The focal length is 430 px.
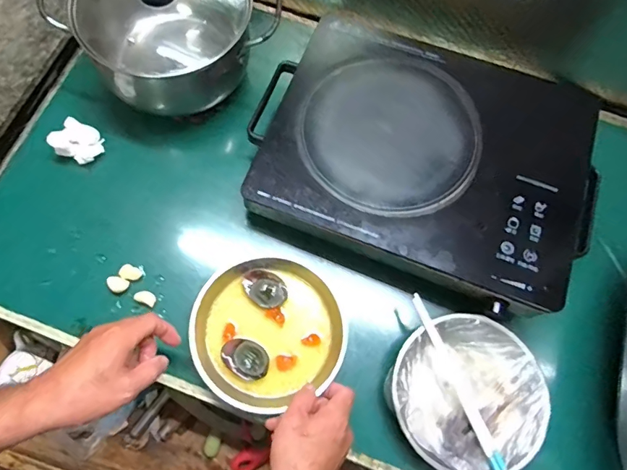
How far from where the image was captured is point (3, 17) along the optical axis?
0.67 metres

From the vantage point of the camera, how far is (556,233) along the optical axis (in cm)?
54.5

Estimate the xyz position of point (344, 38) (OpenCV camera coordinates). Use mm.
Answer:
(42, -273, 611)

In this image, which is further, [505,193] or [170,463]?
[170,463]

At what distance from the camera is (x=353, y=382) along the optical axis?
535 mm

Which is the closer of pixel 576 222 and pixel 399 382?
pixel 399 382

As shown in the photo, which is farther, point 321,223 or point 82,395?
point 321,223

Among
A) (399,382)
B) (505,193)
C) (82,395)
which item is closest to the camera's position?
(82,395)

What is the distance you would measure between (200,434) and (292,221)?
0.36 m

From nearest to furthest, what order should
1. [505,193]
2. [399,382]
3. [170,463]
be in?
[399,382] → [505,193] → [170,463]

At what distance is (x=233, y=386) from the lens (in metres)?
0.50

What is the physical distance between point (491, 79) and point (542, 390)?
1.301 ft

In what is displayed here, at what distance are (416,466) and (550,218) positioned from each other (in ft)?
1.09

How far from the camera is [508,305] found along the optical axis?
529 mm

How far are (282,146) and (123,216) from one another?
235mm

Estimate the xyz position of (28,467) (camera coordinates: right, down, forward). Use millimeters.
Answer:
(-352, 287, 509)

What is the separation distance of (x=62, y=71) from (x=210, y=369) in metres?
0.50

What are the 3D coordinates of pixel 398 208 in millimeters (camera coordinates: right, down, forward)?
(100, -32, 532)

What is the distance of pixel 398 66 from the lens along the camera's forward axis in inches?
23.80

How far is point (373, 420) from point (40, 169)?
547mm

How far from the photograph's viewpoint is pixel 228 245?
0.58 metres

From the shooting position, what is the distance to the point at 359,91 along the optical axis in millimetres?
586

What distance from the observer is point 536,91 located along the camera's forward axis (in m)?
0.60
